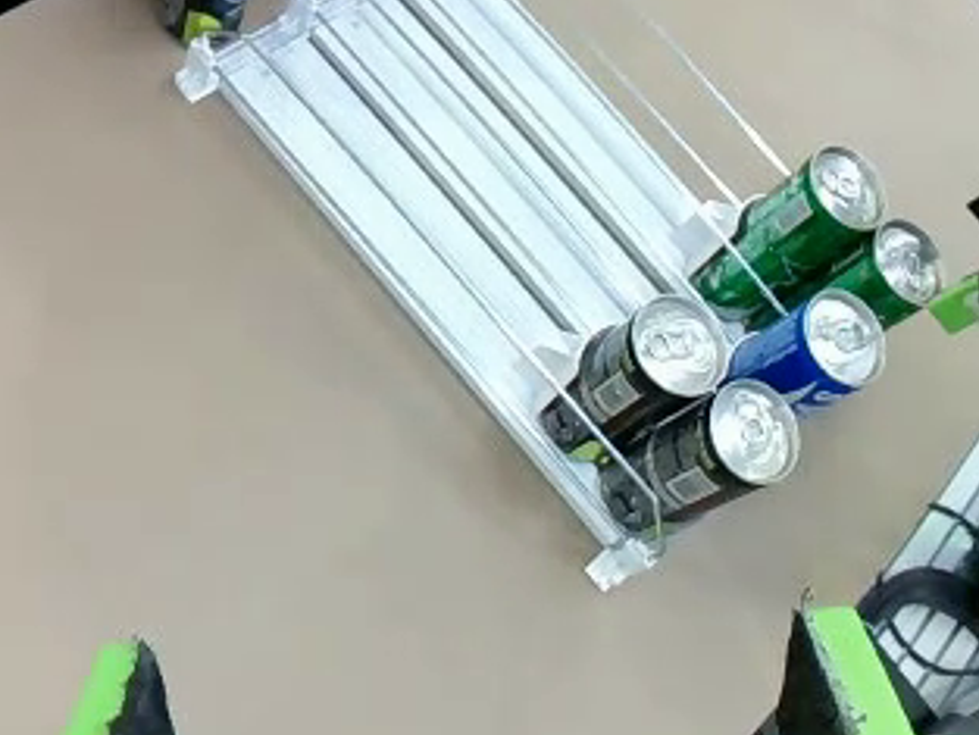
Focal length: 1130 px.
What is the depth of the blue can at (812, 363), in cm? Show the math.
Physical size ~ 4.9 cm
Opposite edges: (782, 316), (834, 398)
Size in the image = sqrt((834 - 782)**2 + (398 - 316)**2) = 97 px
Distance from the camera = focal length * physical size / size in the image = 1130 * 4.9 / 97 = 57.1 cm
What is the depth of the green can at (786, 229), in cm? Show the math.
Physical size ~ 5.8 cm
Opposite edges: (757, 200), (830, 273)
Size in the image = sqrt((830 - 757)**2 + (273 - 200)**2) = 103 px
Distance from the camera = focal length * physical size / size in the image = 1130 * 5.8 / 103 = 63.6 cm
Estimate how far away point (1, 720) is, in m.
0.491
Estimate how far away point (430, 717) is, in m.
0.552
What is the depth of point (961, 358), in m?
0.753
